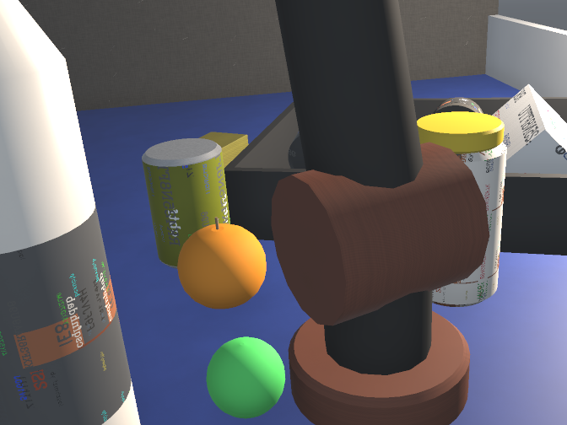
Prompt: Say which is nearer to the lens: the ball @ x=245, y=377 or the can @ x=184, y=191.
Response: The ball

Prompt: Is it the case that point x=433, y=297 lies farther from the camera than point x=275, y=270? Return a boolean.
Response: False

Prompt: Check: point x=270, y=259 nearer than 40 cm to camera? Return a boolean.
Response: False

Prompt: Which of these is closer to the viewer: point x=253, y=284 or point x=60, y=74?
Response: Point x=60, y=74

Prompt: Order point x=207, y=234 and point x=34, y=392 by distance to the camera: which is closest?
Response: Point x=34, y=392

Prompt: Judging from the image, how far is the can @ x=184, y=191 from the ball @ x=245, y=377? Measure in cm.
Response: 22.9 cm

